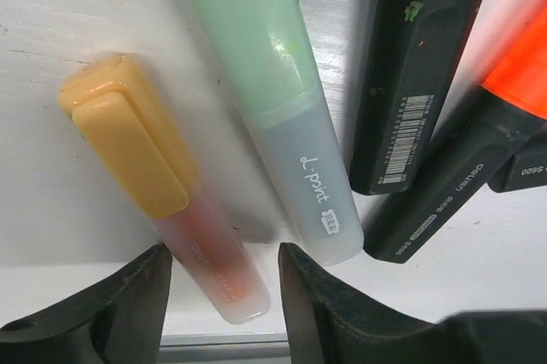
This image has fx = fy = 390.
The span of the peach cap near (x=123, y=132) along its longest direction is 0.05 meters.
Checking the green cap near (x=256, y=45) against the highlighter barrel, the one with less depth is the green cap.
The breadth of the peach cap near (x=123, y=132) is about 0.02 meters.
